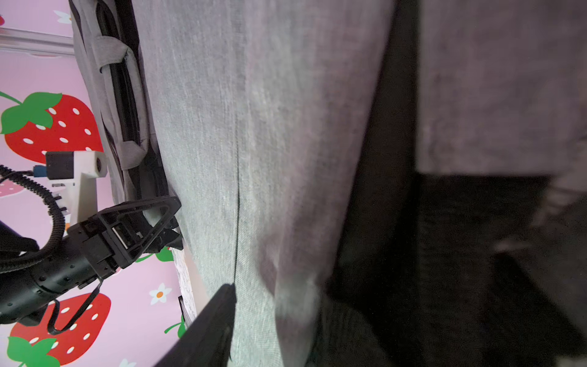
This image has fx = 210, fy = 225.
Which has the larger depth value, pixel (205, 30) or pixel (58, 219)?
pixel (58, 219)

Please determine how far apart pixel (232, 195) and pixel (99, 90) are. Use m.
0.379 m

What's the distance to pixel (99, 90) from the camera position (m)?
0.328 m

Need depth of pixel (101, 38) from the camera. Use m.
0.291 m

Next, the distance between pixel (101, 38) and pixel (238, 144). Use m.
0.363 m

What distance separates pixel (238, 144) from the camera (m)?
0.087 m

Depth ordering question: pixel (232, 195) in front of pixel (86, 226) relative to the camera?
yes

